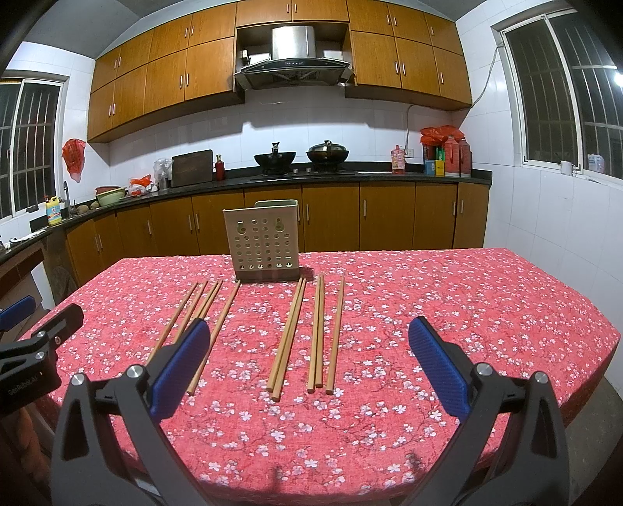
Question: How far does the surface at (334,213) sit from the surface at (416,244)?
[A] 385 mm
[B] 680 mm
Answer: [B]

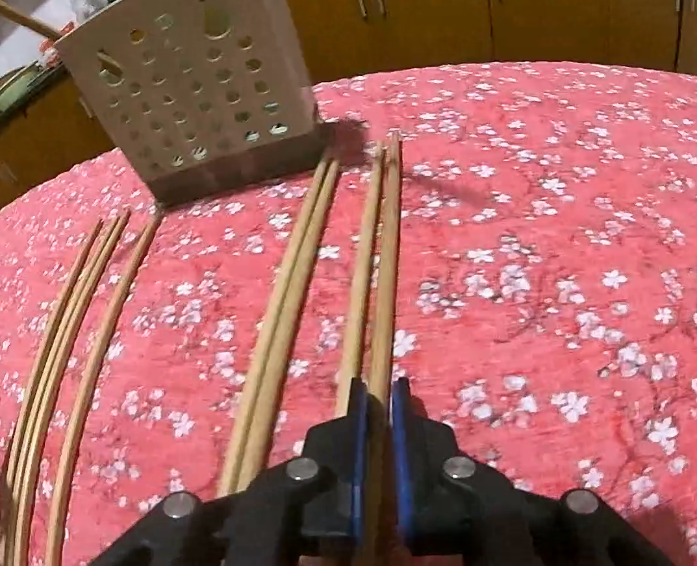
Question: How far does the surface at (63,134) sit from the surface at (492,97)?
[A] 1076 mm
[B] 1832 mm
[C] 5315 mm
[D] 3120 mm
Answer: [B]

